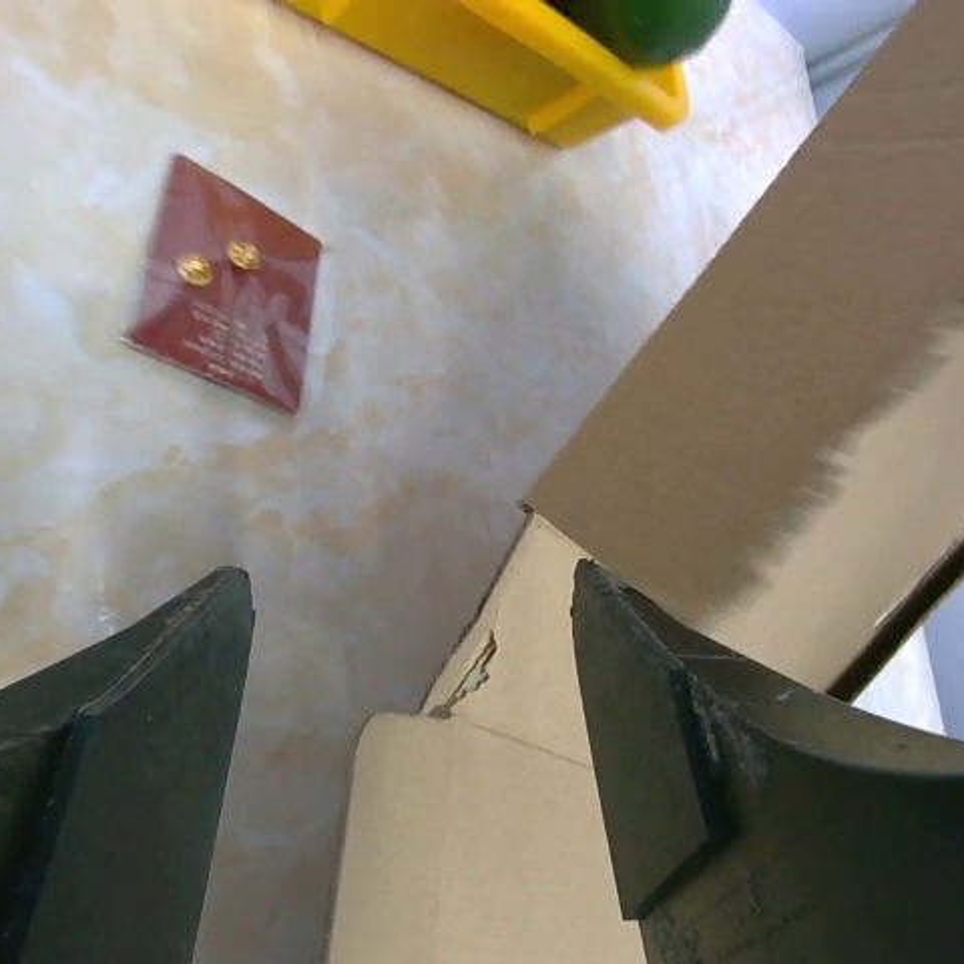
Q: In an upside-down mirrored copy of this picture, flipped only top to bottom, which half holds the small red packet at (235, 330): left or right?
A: left
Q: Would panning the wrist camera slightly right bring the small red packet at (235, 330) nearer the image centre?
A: no
